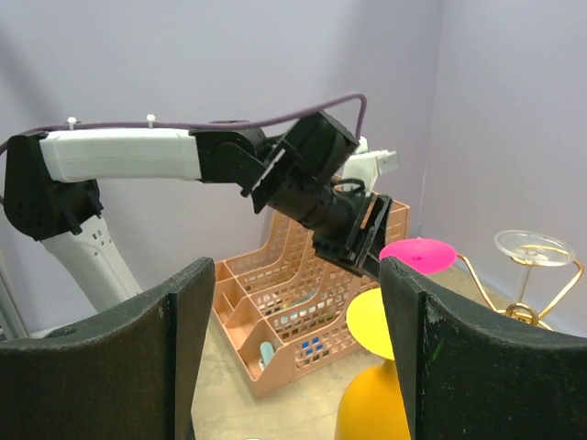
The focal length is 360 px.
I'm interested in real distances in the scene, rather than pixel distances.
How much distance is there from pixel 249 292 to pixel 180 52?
517 millimetres

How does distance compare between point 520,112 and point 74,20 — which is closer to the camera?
point 74,20

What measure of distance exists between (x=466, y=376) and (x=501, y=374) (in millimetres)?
14

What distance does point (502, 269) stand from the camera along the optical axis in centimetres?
85.2

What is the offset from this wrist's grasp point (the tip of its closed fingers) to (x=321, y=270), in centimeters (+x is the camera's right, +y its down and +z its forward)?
(4.9, 8.5, 64.3)

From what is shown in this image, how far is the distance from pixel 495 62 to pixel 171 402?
890 millimetres

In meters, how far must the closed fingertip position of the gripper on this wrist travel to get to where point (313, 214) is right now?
0.262

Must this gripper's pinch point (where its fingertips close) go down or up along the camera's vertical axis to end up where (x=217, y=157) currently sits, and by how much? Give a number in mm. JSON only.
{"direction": "up", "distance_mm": 86}

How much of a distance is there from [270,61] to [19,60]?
1.458ft

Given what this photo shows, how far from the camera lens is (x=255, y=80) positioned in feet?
2.489

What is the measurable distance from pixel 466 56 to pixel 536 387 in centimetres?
93.8

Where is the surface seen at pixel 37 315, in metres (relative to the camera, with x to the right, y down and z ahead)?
(-0.569, 0.197, 0.770)

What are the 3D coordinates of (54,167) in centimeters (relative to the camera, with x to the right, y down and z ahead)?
(-26.7, -6.3, 38.7)

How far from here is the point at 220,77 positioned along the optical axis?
2.399 feet

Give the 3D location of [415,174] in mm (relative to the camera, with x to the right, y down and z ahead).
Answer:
(327, -143, 1020)

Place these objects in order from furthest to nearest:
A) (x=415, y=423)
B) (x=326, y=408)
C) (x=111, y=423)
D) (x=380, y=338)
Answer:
(x=326, y=408), (x=380, y=338), (x=415, y=423), (x=111, y=423)

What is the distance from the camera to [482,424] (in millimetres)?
71

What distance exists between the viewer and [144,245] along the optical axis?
80.3 cm

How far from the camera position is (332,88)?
32.64 inches

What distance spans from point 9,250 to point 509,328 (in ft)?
2.888

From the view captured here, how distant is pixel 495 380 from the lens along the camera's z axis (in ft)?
0.203

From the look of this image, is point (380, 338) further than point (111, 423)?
Yes

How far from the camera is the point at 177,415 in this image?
105mm

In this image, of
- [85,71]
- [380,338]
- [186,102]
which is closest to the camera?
[380,338]

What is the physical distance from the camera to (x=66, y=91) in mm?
643

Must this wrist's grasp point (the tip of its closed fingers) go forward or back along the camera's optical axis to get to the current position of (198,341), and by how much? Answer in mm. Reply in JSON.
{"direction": "back", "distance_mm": 23}
